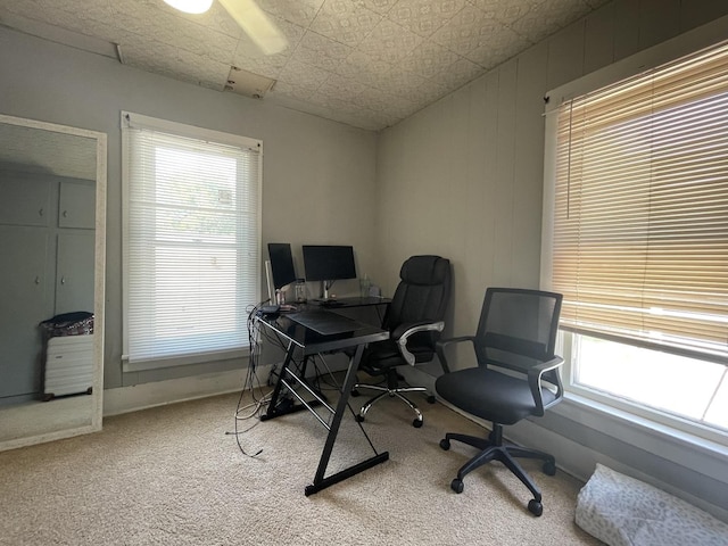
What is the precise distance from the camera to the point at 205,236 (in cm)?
269

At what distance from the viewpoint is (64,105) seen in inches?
86.7

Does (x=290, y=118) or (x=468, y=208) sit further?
(x=290, y=118)

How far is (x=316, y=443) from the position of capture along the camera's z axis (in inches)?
81.9

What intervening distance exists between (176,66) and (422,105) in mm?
2050

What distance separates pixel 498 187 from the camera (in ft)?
7.47

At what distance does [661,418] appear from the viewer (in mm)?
1563

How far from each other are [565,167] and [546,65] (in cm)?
70

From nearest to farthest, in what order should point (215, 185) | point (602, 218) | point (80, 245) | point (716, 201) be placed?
point (716, 201)
point (602, 218)
point (80, 245)
point (215, 185)

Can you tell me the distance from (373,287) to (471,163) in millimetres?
1600

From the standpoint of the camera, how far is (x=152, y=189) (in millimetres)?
2492

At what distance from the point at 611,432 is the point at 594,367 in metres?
0.35

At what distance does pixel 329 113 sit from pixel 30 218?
249 centimetres

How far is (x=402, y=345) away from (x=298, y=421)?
1.00 meters

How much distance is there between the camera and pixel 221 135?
2.71 m

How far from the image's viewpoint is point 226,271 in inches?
110

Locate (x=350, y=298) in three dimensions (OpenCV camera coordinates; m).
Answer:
(-0.14, 0.27, 3.31)

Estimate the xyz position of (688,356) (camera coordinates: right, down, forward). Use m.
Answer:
(1.49, 0.38, 1.42)

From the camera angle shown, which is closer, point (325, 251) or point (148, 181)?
point (148, 181)

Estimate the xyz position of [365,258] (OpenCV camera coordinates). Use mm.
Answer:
(20, -163, 3553)

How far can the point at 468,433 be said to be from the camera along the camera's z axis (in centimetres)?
224

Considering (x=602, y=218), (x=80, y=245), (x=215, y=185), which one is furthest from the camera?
(x=215, y=185)
